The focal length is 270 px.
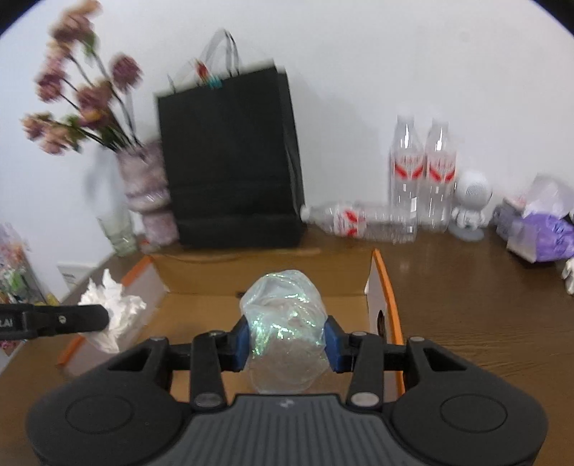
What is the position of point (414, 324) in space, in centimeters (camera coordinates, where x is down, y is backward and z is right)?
(8.2, -30.1, 15.8)

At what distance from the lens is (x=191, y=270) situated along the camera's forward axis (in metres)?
0.381

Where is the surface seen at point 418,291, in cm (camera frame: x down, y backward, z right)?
(4.7, -35.1, 18.8)

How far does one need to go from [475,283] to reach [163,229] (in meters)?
0.634

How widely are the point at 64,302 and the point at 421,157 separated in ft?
2.590

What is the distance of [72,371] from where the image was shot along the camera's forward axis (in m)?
0.205

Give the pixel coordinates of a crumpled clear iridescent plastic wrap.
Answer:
[285, 322]

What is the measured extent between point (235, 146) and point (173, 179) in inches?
5.98

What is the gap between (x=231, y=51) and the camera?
42.3cm

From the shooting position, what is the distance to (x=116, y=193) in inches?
26.67

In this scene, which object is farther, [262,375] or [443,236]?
[443,236]

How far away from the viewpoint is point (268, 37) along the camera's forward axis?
0.396m

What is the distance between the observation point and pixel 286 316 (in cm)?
13.6

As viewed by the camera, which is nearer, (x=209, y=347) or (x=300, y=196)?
(x=209, y=347)

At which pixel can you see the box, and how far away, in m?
(206, 310), 0.372 m

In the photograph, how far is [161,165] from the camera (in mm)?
503

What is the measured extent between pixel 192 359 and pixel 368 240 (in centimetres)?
45.2

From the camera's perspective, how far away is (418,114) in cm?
42.1

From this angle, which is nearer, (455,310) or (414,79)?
(455,310)

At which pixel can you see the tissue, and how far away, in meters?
[113,312], 0.160 meters
